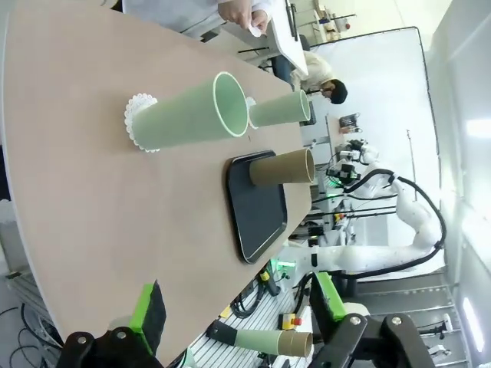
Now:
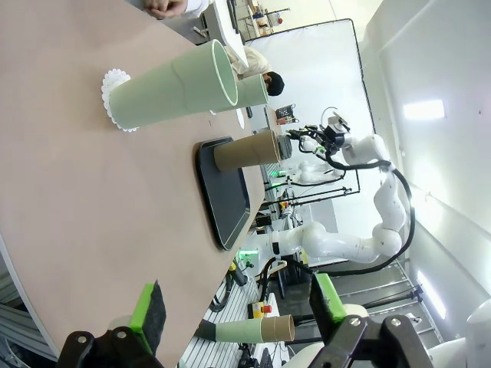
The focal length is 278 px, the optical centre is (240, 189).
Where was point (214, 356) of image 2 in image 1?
[230, 360]
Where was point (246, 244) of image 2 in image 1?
[285, 255]
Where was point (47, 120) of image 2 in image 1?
[68, 147]
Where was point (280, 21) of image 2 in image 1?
[347, 26]
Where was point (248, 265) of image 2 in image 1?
[284, 276]
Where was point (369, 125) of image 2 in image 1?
[433, 140]
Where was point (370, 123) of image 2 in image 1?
[434, 138]
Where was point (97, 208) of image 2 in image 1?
[111, 222]
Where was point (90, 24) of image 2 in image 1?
[116, 51]
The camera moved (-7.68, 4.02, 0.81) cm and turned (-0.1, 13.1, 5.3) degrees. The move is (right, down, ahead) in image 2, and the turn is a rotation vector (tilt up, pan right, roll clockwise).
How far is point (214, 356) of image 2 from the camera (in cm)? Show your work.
In image 1: (230, 360)
Lens distortion: too large to triangulate
Estimated depth ≈ 77.6 cm
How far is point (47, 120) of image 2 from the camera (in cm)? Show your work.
In image 1: (68, 147)
Lens distortion: too large to triangulate
Estimated depth ≈ 22.3 cm
